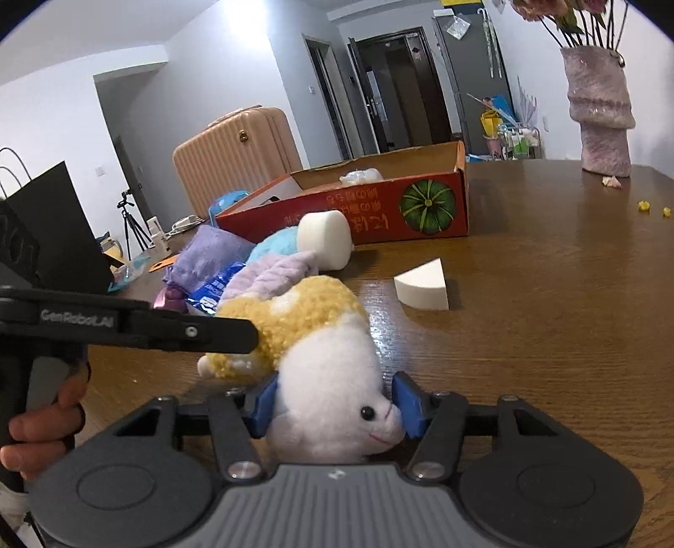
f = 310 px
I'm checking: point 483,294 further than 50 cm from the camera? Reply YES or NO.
NO
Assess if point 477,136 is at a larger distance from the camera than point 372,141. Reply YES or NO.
NO
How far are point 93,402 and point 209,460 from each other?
20.8 cm
